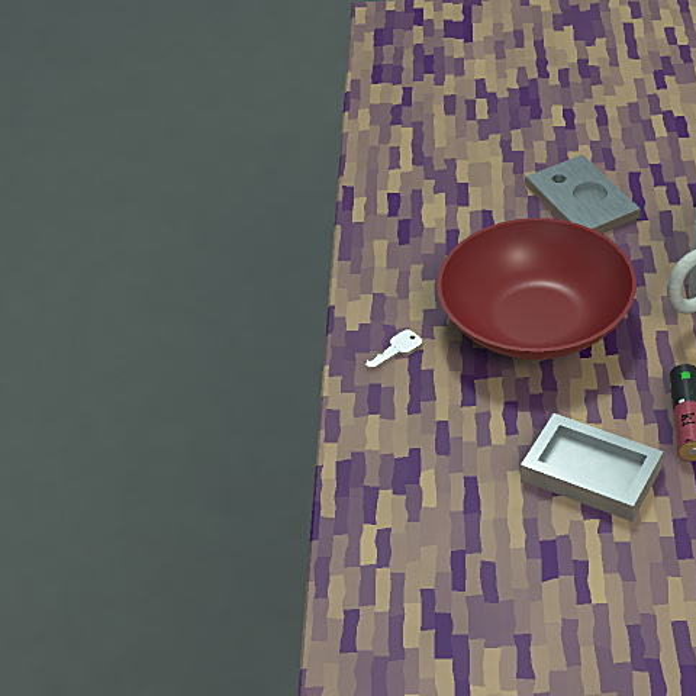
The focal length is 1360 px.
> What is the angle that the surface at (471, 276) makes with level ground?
~46 deg
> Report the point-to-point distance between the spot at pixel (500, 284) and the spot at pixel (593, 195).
~0.13 metres
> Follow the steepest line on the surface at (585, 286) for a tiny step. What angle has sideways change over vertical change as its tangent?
~56 deg
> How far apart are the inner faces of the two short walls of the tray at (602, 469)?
~0.06 metres
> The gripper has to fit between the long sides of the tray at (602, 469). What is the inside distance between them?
~0.03 metres
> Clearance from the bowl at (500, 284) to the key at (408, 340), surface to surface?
~0.03 metres
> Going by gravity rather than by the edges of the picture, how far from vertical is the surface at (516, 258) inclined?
~47 deg
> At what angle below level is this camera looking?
~44 deg
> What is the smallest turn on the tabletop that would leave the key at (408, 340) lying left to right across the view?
~37 deg
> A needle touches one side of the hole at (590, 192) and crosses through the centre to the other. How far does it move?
~0.03 metres
